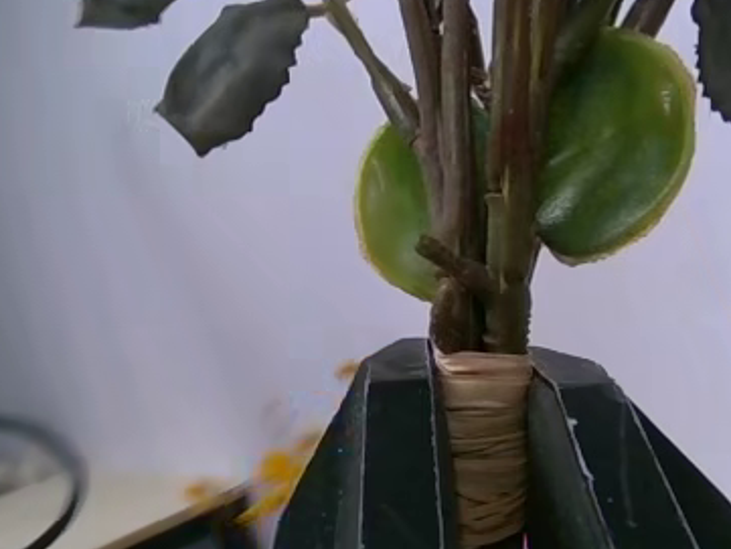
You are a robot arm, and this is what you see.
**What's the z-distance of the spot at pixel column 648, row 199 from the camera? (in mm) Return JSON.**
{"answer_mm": 90}

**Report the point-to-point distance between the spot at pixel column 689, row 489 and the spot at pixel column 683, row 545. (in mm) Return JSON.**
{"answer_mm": 7}

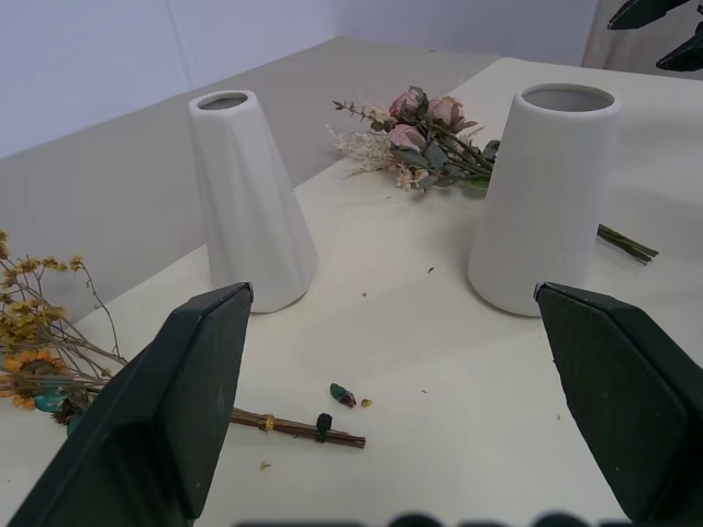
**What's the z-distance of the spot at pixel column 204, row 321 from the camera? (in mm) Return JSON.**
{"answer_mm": 77}

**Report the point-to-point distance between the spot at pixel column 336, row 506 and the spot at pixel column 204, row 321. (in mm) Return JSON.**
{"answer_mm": 174}

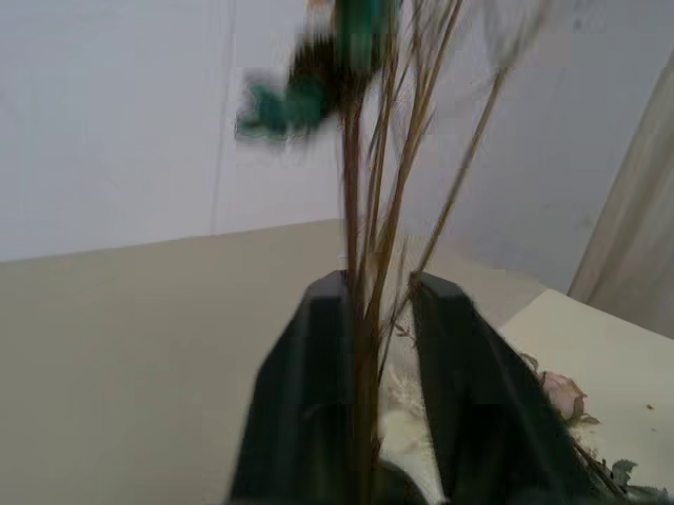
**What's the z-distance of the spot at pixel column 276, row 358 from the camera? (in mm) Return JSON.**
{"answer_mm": 71}

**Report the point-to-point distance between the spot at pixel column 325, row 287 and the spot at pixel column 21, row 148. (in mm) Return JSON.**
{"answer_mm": 450}

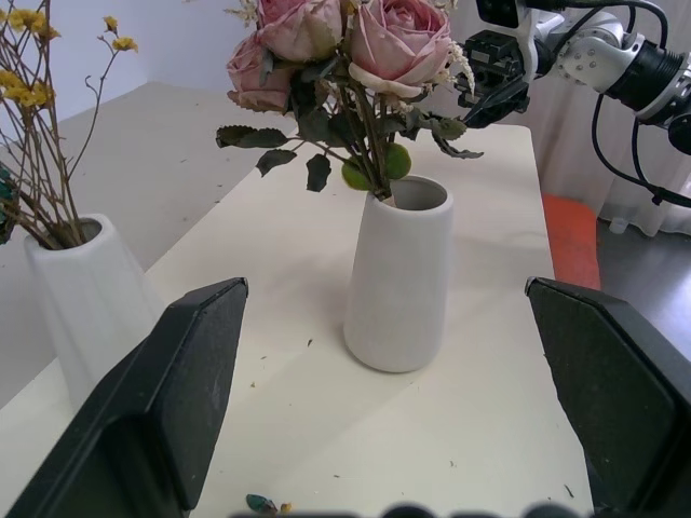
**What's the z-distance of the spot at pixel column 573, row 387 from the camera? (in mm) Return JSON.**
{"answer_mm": 84}

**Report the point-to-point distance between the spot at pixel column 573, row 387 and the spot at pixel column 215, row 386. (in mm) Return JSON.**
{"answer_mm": 70}

